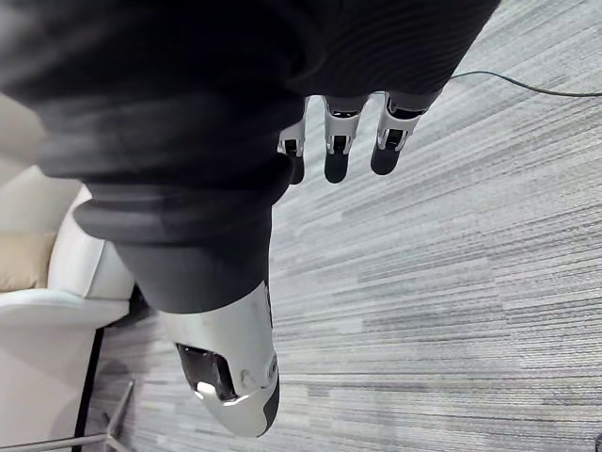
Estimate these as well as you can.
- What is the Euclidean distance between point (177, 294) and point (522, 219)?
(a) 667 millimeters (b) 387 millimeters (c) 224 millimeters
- a
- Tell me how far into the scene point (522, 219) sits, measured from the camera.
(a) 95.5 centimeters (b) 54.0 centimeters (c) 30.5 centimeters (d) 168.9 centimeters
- b
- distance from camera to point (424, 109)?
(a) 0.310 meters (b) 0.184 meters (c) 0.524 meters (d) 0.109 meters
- d
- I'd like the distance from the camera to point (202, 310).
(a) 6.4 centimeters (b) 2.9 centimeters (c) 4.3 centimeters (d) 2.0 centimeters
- a
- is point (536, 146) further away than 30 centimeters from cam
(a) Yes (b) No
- a
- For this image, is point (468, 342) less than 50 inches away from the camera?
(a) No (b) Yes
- b
